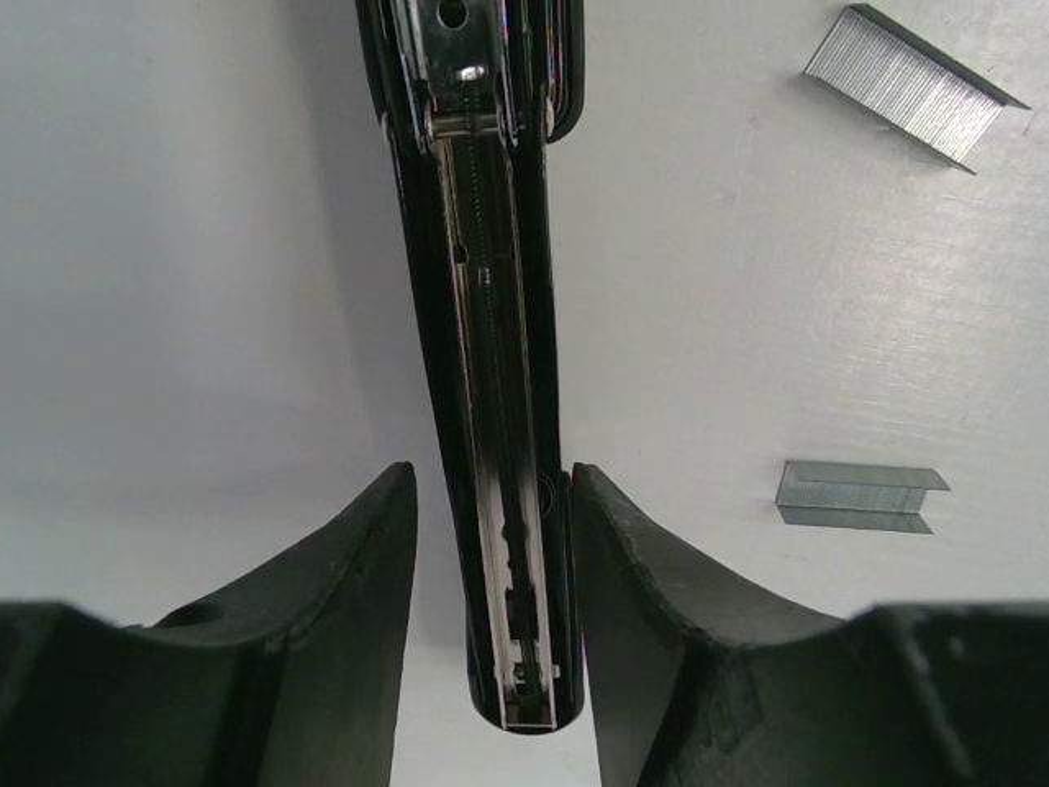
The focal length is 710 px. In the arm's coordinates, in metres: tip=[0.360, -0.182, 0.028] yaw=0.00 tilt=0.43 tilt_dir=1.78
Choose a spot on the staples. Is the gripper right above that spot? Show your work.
Staples: pixel (915, 86)
Spot straight below the gripper: (492, 481)
Gap right in the image ≈ 0.074 m
Gap up in the image ≈ 0.076 m
Image right, in the arm's axes = (cos(yaw), sin(yaw)) = (cos(0.00), sin(0.00)) = (1.000, 0.000)
Image up, in the arm's axes = (-sin(yaw), cos(yaw)) = (0.000, 1.000)
Move = gap right × image right + gap up × image up = 0.074 × (1.000, 0.000) + 0.076 × (0.000, 1.000) = (0.074, 0.076) m
New position = tip + move = (0.360, -0.182) + (0.074, 0.076) = (0.434, -0.106) m
Length of the move = √(0.074² + 0.076²) = 0.106 m
Lined up (within 0.02 m)? 0.106 ≥ 0.02, so no
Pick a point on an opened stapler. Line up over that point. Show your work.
Opened stapler: pixel (490, 246)
Spot straight below the gripper: (492, 481)
Gap right in the image ≈ 0.002 m
Gap up in the image ≈ 0.053 m
Image right, in the arm's axes = (cos(yaw), sin(yaw)) = (cos(0.00), sin(0.00)) = (1.000, 0.000)
Image up, in the arm's axes = (-sin(yaw), cos(yaw)) = (0.000, 1.000)
Move = gap right × image right + gap up × image up = 0.002 × (1.000, 0.000) + 0.053 × (0.000, 1.000) = (0.002, 0.053) m
New position = tip + move = (0.360, -0.182) + (0.002, 0.053) = (0.362, -0.129) m
Length of the move = √(0.002² + 0.053²) = 0.053 m
Lined up already (within 0.02 m)? 0.053 ≥ 0.02, so no
